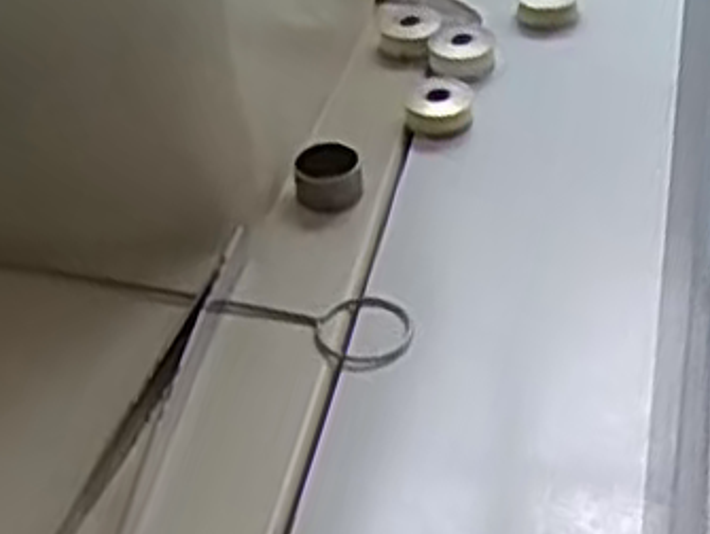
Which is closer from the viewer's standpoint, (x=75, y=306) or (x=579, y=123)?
(x=75, y=306)

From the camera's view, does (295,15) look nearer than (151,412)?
No

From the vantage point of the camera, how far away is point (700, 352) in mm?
347

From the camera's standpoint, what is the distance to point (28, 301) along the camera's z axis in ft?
1.25

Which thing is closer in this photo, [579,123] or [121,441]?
[121,441]

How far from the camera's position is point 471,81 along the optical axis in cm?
43.9

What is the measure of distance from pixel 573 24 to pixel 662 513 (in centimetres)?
20.2

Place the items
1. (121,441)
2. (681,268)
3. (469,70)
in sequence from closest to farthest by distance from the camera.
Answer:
(121,441) → (681,268) → (469,70)

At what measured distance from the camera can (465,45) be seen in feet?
1.47

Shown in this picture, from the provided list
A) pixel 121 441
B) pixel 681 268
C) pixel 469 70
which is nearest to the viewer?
pixel 121 441

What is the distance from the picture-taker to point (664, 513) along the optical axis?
1.006ft

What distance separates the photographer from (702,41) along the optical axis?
1.502ft

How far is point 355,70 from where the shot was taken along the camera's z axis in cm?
45.5

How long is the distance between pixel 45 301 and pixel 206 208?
0.169 ft

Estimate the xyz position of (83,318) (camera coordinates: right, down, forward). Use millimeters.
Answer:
(-73, 14, 375)

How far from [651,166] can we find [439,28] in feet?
0.27

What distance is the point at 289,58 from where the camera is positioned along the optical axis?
445mm

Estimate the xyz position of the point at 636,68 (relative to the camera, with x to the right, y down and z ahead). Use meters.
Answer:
(0.087, -0.061, 0.446)

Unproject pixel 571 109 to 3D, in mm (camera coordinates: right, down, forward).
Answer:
(69, -50, 458)

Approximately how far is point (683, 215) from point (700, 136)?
3.7 centimetres

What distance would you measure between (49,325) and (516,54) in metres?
0.18

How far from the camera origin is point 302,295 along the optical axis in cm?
38.6

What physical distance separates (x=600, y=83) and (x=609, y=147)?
2.3cm
